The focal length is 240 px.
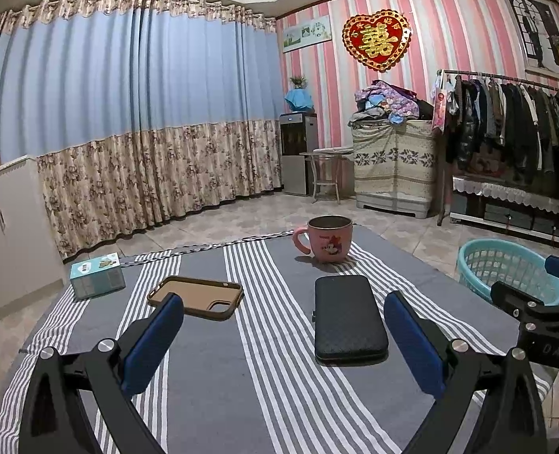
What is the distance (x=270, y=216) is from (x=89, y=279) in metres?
1.978

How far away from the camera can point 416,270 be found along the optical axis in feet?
1.210

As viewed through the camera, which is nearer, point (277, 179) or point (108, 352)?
point (108, 352)

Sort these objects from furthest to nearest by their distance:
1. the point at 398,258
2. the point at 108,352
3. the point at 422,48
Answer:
the point at 422,48 → the point at 398,258 → the point at 108,352

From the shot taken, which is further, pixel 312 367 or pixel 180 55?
pixel 180 55

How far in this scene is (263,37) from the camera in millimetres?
2589

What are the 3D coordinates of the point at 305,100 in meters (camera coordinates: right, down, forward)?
(0.309, -1.552, 2.707)

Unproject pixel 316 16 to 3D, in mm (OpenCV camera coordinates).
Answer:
(470, -2689, 2245)

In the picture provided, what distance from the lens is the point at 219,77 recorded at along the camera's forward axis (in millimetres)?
2341

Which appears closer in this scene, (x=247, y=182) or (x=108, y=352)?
(x=108, y=352)

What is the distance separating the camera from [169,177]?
7.406ft

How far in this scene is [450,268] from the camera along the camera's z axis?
3.783 feet

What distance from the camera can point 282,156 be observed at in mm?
3044

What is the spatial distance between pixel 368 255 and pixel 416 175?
1.805 metres

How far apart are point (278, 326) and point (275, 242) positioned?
25.4cm

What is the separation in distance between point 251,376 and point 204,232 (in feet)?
6.278

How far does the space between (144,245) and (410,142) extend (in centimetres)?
240.6

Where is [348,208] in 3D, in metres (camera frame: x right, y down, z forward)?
(0.687, -0.186, 2.370)

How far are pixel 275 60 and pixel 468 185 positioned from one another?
2820mm

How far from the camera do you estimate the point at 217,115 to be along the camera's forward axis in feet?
8.083

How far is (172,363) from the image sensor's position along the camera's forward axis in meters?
0.225

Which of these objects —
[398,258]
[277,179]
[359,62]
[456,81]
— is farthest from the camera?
[277,179]

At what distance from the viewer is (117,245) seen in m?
1.853
